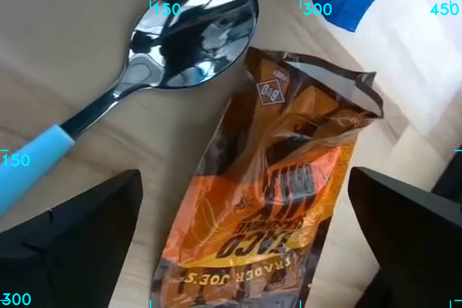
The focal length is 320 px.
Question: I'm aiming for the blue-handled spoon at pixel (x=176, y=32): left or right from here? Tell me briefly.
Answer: My answer: left.

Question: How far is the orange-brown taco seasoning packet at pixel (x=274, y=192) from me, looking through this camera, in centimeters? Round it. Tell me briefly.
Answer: Approximately 10 centimeters.

